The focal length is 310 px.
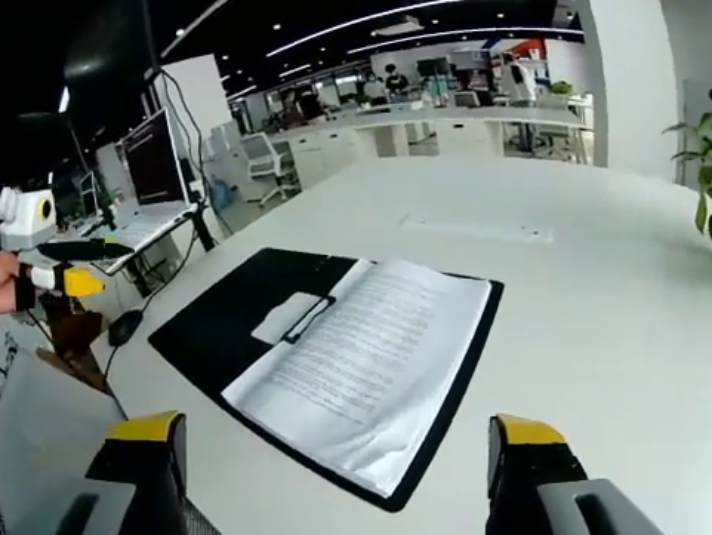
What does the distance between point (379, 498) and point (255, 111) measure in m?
5.754

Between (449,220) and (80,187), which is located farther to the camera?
(80,187)

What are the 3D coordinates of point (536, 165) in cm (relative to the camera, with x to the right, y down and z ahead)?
(57.4, -32.7, 83.6)

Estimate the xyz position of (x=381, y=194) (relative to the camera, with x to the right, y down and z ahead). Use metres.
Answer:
(0.068, -0.191, 0.809)

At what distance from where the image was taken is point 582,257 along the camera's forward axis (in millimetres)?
405

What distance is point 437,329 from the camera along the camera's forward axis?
34.0cm

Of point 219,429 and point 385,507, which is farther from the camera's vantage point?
point 219,429

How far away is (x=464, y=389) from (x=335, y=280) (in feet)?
0.895

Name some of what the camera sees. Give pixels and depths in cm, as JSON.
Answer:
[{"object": "pages", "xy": [370, 346], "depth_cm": 33.6}]

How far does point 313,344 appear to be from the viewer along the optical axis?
0.350 m

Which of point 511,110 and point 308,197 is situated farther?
point 511,110

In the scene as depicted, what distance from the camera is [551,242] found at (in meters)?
0.458

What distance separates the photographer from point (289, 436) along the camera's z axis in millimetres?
252

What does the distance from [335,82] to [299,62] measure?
0.791 m

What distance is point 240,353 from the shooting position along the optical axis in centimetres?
37.9

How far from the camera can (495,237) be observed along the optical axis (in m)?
0.505

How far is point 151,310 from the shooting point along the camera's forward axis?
0.532m

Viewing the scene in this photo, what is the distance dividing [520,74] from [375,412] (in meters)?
4.738
